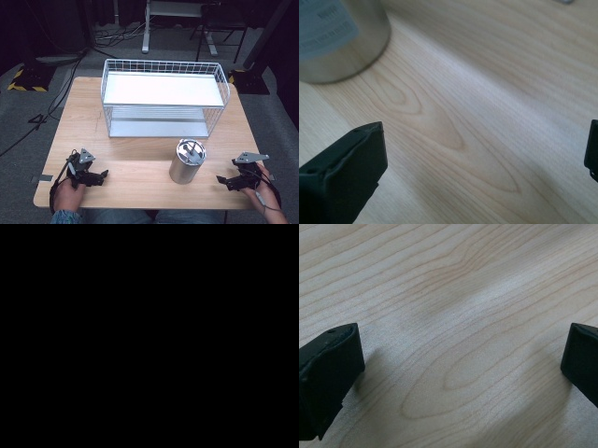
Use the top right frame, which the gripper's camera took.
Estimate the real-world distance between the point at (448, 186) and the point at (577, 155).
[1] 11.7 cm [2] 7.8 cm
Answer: [2] 7.8 cm
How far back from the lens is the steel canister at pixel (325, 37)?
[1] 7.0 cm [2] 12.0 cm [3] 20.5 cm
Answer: [2] 12.0 cm
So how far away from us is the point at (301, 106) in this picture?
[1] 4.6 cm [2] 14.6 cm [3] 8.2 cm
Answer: [2] 14.6 cm
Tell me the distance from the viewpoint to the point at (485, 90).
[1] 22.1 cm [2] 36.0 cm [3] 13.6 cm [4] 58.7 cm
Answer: [3] 13.6 cm
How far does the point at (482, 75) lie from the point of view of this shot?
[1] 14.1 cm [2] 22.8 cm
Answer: [1] 14.1 cm
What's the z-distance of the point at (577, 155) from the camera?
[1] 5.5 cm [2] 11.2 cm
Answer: [2] 11.2 cm
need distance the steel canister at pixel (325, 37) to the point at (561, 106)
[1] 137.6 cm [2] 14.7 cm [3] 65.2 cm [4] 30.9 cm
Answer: [2] 14.7 cm
